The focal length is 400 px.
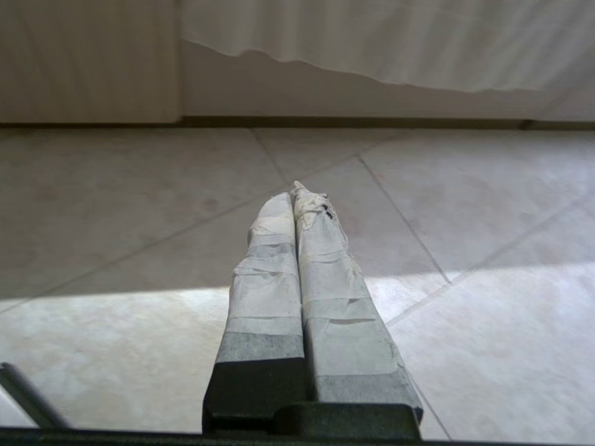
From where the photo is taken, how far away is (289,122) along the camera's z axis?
2.895 feet

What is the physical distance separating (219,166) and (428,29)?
0.454 m

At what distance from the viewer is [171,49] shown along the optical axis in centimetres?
62.0

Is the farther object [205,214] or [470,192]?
[470,192]

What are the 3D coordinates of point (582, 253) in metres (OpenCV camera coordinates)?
(0.647, 0.069, 0.961)

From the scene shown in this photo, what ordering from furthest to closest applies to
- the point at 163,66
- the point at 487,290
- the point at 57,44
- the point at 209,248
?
1. the point at 487,290
2. the point at 209,248
3. the point at 163,66
4. the point at 57,44

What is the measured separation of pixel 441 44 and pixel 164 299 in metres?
0.658

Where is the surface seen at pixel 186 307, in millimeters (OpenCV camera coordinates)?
(-198, 151, 693)

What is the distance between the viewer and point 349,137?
3.058ft

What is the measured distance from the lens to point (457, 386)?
0.759 metres

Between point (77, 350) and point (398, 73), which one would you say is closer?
point (77, 350)

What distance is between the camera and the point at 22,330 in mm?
613

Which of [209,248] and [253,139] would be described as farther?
[253,139]

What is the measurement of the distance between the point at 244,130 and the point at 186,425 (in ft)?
1.942

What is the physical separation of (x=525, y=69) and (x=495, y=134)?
10.34 inches

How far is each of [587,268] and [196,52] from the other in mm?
949

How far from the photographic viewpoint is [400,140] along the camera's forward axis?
961mm

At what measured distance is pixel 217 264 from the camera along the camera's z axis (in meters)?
0.739

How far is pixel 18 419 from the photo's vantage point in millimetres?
365

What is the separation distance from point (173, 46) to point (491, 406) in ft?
2.752

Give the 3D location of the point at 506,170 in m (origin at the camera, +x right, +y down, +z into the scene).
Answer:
(0.505, -0.127, 1.010)

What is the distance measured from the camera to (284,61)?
697 mm

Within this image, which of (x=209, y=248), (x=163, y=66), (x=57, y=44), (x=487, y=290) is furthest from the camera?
(x=487, y=290)
